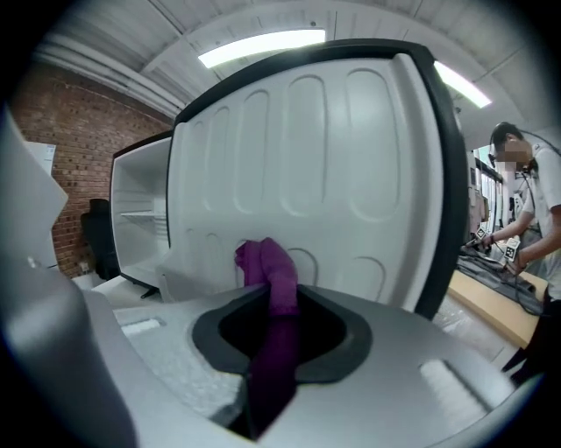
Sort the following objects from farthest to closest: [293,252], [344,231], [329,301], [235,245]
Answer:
[235,245] > [293,252] > [344,231] > [329,301]

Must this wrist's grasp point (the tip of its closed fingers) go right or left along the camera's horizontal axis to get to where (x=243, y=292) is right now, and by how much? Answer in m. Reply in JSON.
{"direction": "left", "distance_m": 0.022}

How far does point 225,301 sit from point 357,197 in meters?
0.11

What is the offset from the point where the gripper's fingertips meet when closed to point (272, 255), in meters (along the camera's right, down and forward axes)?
(-0.004, -0.022, 0.016)

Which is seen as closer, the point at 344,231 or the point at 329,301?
the point at 329,301

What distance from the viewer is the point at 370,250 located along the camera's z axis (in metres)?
0.09

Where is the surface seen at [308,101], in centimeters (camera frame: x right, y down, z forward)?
(2.3, -11.2, 9.7)

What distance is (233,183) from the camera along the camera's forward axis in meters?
0.14

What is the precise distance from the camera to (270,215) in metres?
0.12

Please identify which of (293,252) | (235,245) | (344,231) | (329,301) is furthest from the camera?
(235,245)

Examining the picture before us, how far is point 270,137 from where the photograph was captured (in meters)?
0.12

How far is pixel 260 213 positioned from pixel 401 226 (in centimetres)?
12.1

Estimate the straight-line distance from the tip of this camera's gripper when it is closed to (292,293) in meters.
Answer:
0.02

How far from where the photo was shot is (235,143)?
13.6cm

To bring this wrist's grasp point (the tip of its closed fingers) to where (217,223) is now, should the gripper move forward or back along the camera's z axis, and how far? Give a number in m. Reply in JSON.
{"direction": "forward", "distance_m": 0.049}

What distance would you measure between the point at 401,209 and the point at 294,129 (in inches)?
4.41

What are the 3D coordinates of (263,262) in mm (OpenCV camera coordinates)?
(-19, 39, 121)

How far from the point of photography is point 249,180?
13.2 centimetres

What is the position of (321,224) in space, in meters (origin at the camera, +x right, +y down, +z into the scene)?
(0.031, 0.002, 0.106)

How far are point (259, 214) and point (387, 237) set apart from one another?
0.11 m

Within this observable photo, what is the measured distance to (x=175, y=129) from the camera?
155 millimetres

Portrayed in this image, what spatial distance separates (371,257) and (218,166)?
18.7cm

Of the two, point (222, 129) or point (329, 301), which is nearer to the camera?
point (329, 301)

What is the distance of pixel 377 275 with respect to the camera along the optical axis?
0.09 meters

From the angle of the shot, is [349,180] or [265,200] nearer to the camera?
[349,180]

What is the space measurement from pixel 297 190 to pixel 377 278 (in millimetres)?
101

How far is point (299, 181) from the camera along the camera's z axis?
0.363 ft
